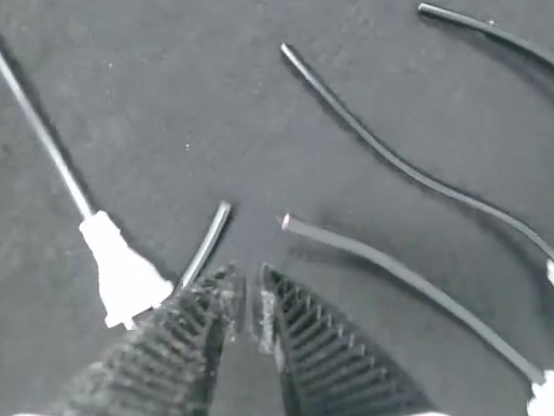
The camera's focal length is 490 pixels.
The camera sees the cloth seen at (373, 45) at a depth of 0.178 m.
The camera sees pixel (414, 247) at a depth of 0.193 m.
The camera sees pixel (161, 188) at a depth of 0.183 m.
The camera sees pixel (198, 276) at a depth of 0.191 m.
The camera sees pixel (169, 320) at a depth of 0.105 m.
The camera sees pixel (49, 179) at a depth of 0.180 m.
